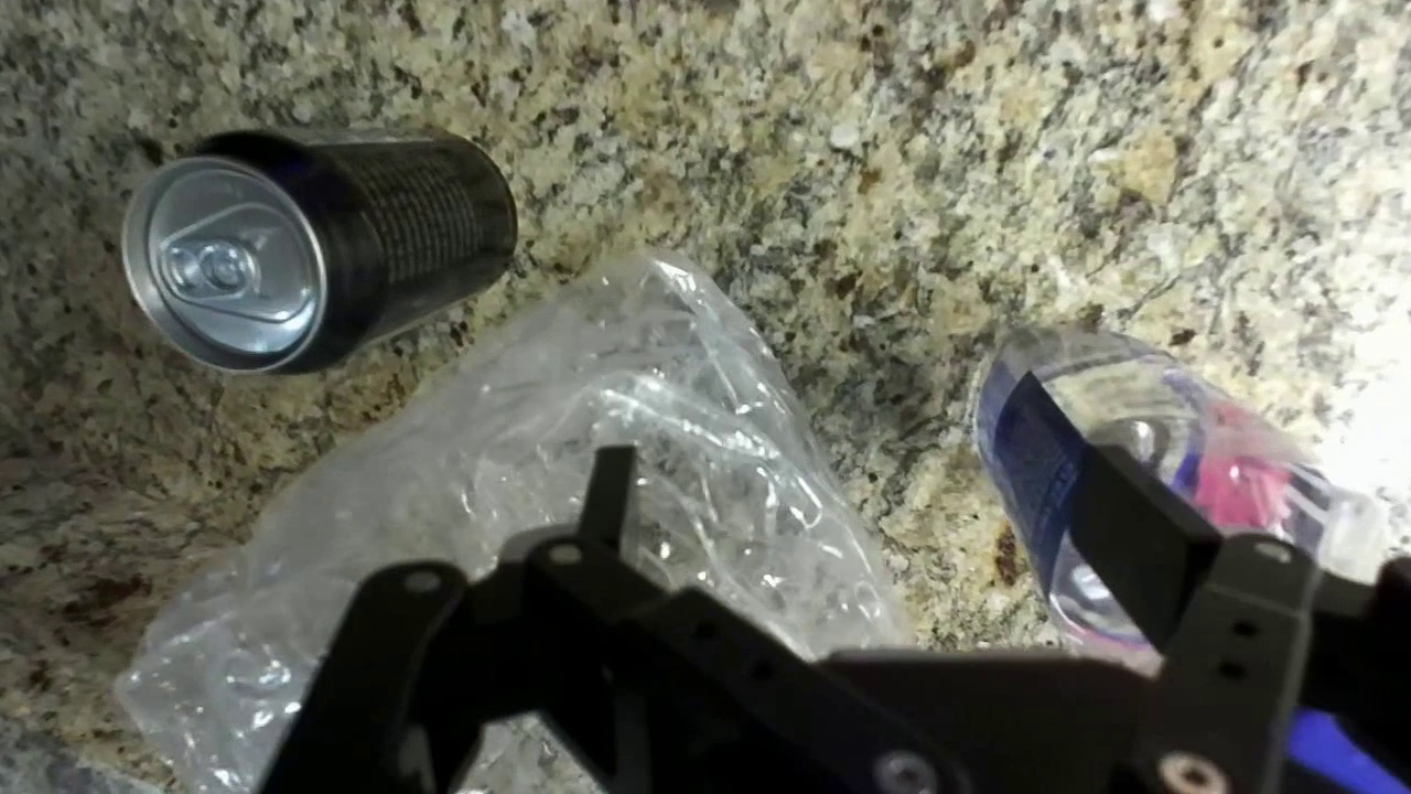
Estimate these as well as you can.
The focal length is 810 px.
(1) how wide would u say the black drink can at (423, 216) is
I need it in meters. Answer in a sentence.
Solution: The estimated width of the black drink can at (423, 216) is 0.063 meters.
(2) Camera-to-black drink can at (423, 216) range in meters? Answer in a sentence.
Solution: The black drink can at (423, 216) sits 0.236 meters from the camera.
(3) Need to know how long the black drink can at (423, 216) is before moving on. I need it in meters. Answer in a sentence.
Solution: Tip to tip, the black drink can at (423, 216) measures about 0.122 meters.
